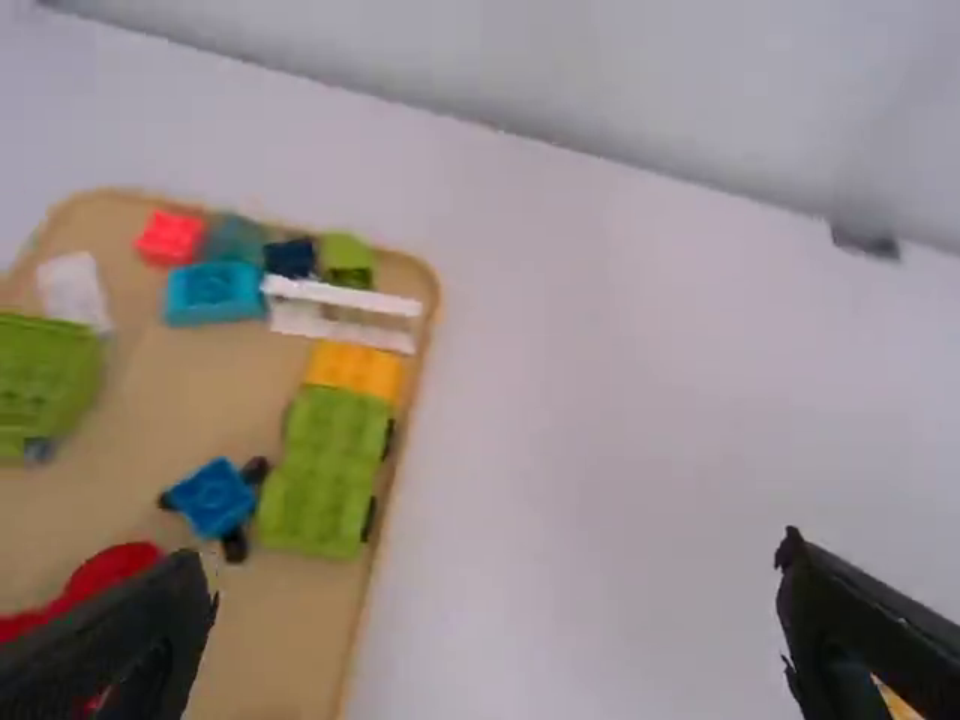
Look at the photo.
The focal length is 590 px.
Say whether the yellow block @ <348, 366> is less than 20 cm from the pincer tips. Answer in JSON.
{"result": false}
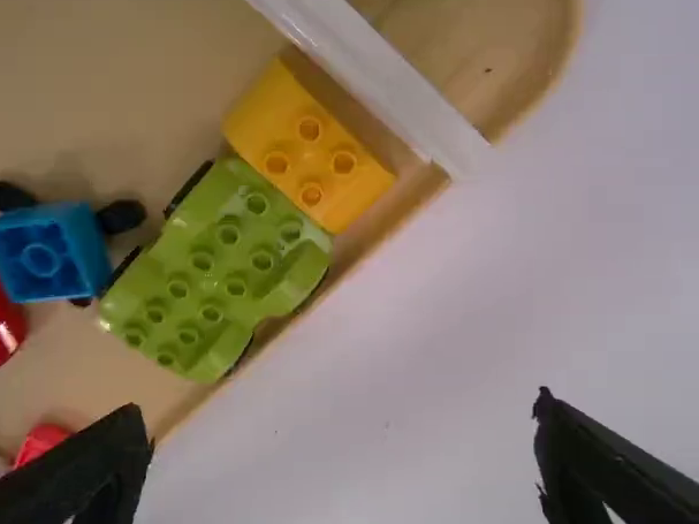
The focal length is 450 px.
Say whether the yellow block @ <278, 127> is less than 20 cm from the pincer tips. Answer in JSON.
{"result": true}
